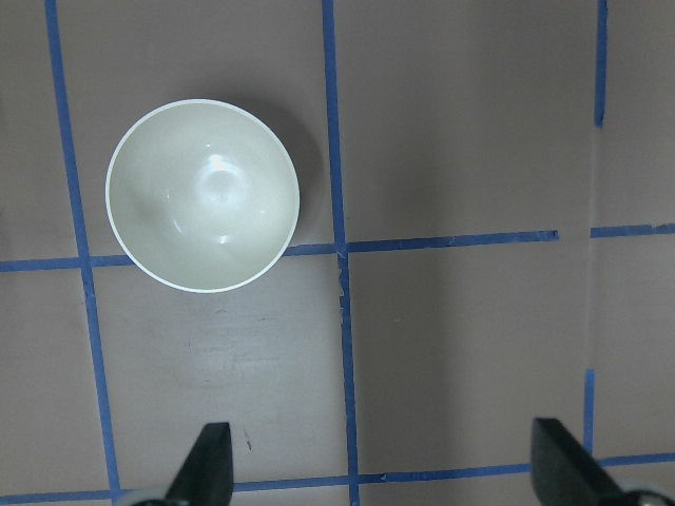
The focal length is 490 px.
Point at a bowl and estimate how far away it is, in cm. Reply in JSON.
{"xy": [203, 194], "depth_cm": 45.0}
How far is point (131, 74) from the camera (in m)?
0.435
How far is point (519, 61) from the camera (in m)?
0.440
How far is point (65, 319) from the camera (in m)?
0.467
